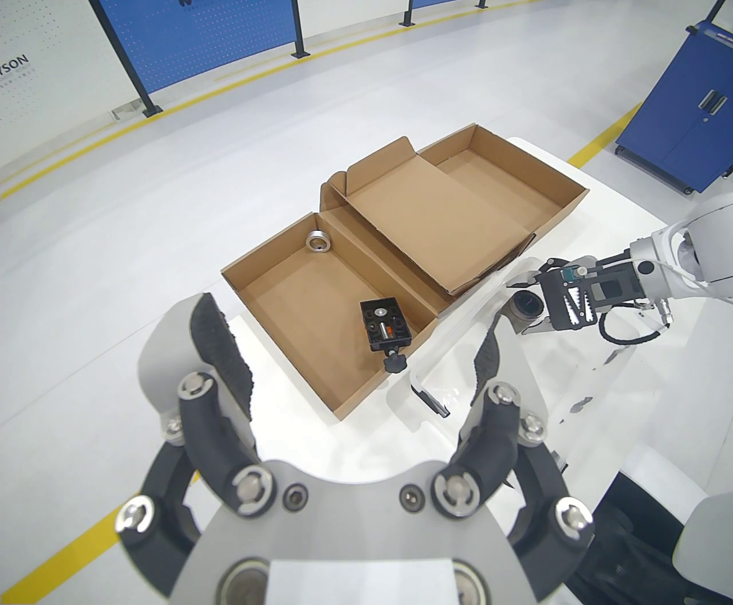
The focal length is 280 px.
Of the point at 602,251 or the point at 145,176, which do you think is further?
the point at 145,176

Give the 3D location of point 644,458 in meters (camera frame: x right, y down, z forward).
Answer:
(0.751, 0.396, 0.640)

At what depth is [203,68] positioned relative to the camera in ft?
6.421

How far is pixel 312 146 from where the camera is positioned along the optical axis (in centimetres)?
169.8

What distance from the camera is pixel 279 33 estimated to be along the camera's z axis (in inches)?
82.39

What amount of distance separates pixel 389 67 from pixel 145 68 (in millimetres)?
1817

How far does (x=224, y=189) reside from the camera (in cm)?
153.6

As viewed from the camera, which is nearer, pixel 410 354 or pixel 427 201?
pixel 410 354

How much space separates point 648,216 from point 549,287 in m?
0.589

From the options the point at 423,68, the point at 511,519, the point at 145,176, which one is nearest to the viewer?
the point at 511,519

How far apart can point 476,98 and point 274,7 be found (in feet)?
5.587

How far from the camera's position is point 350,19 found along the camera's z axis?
2.357m

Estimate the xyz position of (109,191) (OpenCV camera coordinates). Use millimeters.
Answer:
(-1467, -683, 1547)

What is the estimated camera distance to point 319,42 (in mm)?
2373

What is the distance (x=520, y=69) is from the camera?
2.208 m

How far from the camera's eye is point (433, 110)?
6.165ft

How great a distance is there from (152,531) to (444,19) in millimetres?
4274

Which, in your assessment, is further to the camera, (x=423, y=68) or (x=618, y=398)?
(x=423, y=68)

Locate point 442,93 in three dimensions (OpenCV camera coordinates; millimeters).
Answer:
(658, -1586, 1983)

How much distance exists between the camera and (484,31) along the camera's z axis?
261.2 cm

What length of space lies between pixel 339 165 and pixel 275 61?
4.904 feet

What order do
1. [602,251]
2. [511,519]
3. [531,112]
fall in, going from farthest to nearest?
[531,112] > [602,251] > [511,519]

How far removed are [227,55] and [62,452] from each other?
8.912 feet
